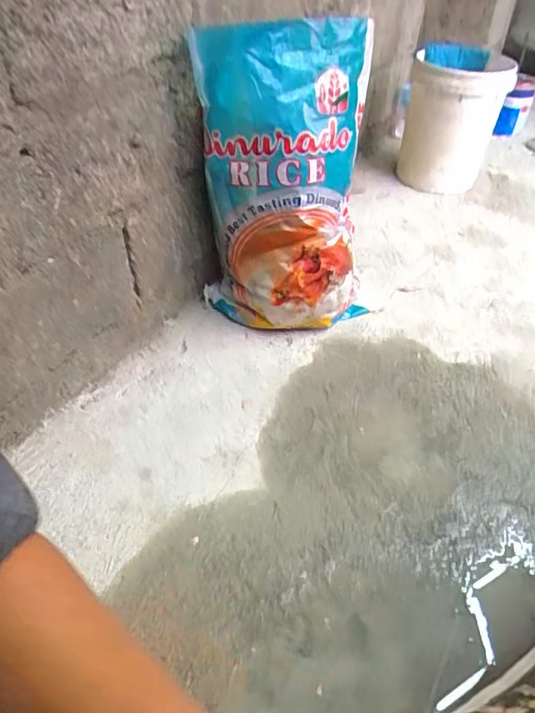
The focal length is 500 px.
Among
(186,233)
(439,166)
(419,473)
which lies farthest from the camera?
(439,166)

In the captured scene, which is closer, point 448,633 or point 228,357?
point 448,633

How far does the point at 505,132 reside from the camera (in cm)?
184.6

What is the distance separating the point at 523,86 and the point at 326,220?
4.370 feet

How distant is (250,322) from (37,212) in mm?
526

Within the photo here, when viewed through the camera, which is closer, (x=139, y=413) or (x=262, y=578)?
(x=262, y=578)

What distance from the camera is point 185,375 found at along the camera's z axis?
1.07 meters

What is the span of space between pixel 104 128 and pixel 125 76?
0.09m

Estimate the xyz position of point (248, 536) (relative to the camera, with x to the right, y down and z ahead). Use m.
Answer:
(-0.030, 0.292, 0.817)

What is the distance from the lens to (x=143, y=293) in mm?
1067

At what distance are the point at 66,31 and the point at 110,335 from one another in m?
0.53

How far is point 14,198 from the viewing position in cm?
73.3

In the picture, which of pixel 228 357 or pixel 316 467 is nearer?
pixel 316 467

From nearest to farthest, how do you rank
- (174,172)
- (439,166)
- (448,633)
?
(448,633)
(174,172)
(439,166)

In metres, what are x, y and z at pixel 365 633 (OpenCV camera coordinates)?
(0.139, 0.392, 0.711)

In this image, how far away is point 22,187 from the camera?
73.5 cm

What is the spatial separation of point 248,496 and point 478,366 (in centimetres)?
59.0

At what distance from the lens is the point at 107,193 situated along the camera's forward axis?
872mm

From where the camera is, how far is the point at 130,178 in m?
0.92

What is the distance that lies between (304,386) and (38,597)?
76.9cm

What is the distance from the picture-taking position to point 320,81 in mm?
852

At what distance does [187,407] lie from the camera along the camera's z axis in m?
1.01

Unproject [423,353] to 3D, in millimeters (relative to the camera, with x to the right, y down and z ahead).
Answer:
(348, -7, 1125)
